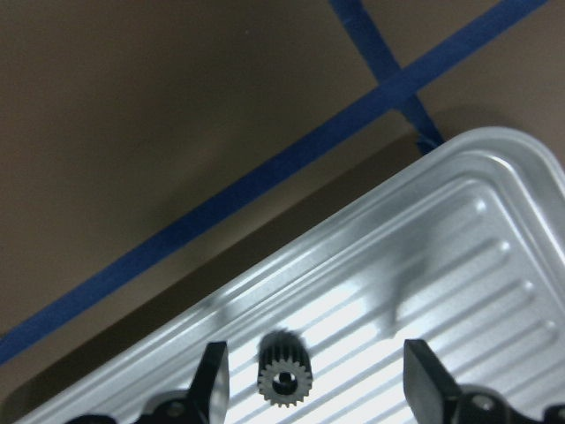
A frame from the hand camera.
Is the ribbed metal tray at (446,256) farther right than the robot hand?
yes

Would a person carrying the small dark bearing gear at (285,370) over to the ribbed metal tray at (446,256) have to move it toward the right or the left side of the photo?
right

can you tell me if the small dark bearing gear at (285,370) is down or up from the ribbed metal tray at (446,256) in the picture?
down

